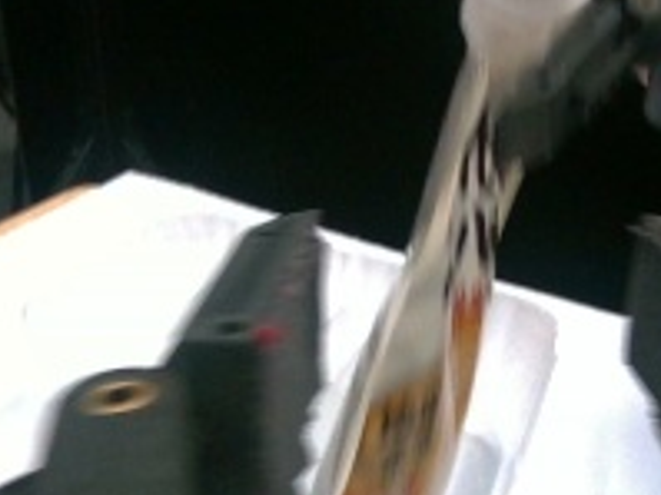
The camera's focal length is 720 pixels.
**Need the farther of the point at 117,1 and the pouch near 440,333 from the camera.
A) the point at 117,1
B) the pouch near 440,333**
A

**Camera distance of the point at 71,476?
A) 0.121 metres
B) 0.060 metres
C) 0.085 metres**
B

**How far is the point at 350,436 from me, looking through this camera?
A) 0.139 metres
B) 0.052 metres
C) 0.227 metres
D) 0.085 metres**
A

**What is the depth value of the point at 476,121?
A) 0.057 metres
B) 0.081 metres
C) 0.114 metres
D) 0.161 metres**
D

**Report the depth value at the point at 553,134.
A) 0.093 metres
B) 0.171 metres**
B

**Estimate the camera's range to the point at 582,68.
A) 0.112 metres
B) 0.169 metres**
B

**If I'm looking through this camera, how far away is the point at 357,78?
A) 0.488 metres
B) 0.226 metres
C) 1.053 metres**
C

